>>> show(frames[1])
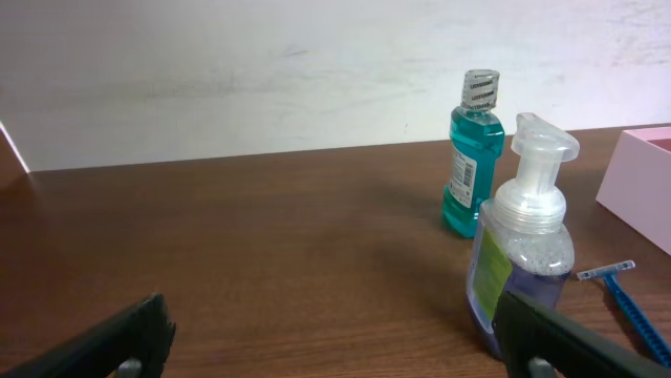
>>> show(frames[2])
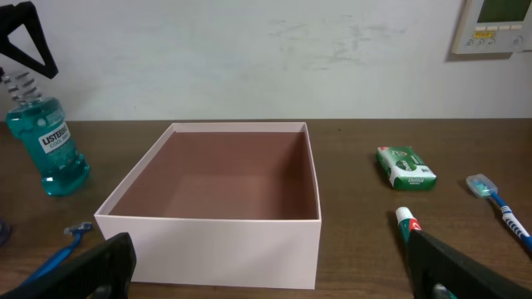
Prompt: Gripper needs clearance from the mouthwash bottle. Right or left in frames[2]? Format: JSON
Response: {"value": "right"}

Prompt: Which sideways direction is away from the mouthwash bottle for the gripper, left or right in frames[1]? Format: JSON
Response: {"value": "left"}

